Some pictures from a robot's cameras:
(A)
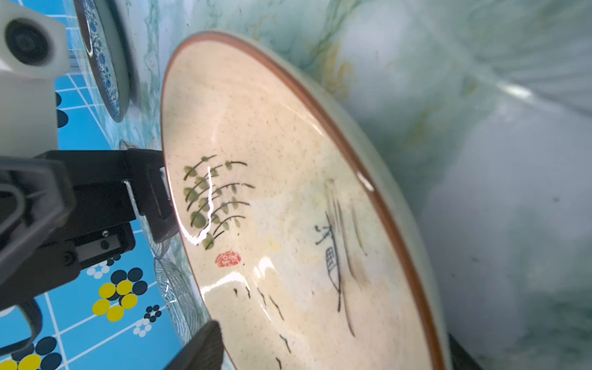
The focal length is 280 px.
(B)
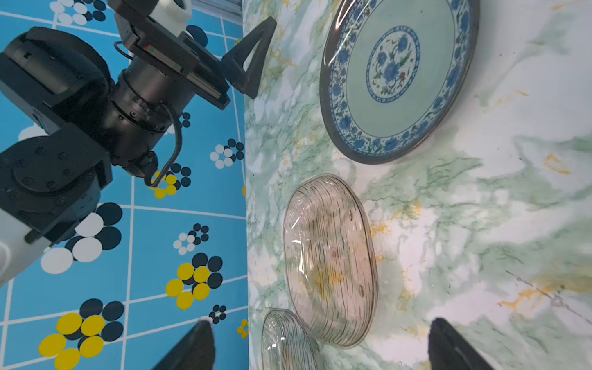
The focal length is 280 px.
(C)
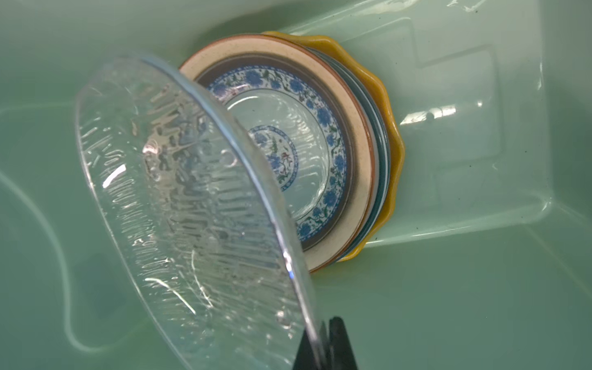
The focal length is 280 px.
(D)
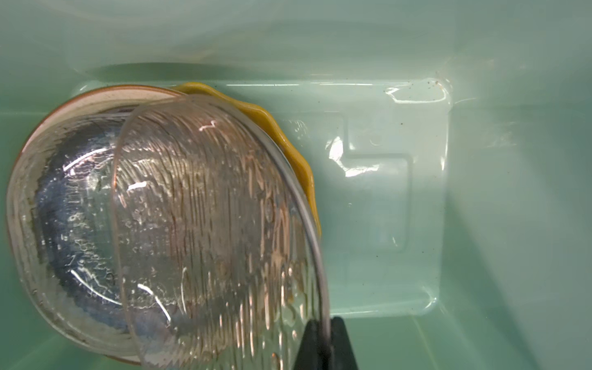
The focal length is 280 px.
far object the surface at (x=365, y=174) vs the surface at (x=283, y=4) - The surface at (x=365, y=174)
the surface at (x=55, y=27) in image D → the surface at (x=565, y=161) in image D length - 24cm
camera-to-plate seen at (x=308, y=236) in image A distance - 12cm
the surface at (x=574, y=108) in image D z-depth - 12cm
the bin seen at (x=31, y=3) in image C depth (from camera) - 14cm
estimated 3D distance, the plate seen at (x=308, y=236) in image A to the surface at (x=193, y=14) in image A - 14cm
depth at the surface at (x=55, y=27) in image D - 13cm
